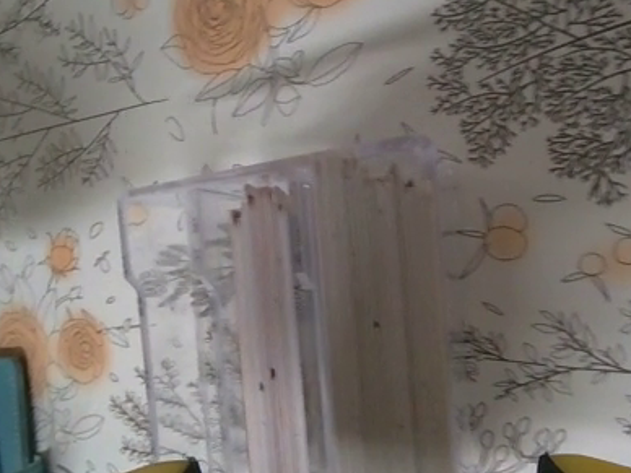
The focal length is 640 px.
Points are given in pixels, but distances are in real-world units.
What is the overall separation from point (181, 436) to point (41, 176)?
0.396 ft

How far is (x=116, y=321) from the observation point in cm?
24.7

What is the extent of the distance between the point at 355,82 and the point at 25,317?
180mm

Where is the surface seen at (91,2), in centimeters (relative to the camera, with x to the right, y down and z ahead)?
(-8.4, -8.8, 24.6)

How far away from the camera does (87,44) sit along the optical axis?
0.816 feet

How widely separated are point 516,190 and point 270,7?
3.85 inches

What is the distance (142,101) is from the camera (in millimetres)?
234

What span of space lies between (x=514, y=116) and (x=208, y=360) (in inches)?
5.11

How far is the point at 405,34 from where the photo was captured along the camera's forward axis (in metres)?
0.178

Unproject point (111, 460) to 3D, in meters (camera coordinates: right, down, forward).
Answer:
(-0.079, 0.088, 0.252)

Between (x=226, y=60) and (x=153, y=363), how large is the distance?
0.111m

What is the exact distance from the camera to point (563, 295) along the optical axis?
0.157 meters

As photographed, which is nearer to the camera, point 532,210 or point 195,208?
point 532,210

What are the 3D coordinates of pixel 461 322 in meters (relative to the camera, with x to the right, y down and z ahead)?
(0.040, 0.024, 0.172)

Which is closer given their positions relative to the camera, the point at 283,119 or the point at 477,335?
the point at 477,335

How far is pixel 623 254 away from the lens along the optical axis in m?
0.149

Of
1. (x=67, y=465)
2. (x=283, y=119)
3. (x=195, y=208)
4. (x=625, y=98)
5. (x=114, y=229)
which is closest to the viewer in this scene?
(x=625, y=98)

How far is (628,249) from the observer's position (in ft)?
0.486

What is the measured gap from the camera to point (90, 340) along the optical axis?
256 millimetres

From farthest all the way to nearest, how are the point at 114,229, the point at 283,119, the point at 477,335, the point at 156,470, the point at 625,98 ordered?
the point at 114,229 > the point at 283,119 > the point at 477,335 > the point at 625,98 > the point at 156,470

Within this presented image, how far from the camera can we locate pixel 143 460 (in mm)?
242

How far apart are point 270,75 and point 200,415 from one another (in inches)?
4.67

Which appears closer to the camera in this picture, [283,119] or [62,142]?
[283,119]
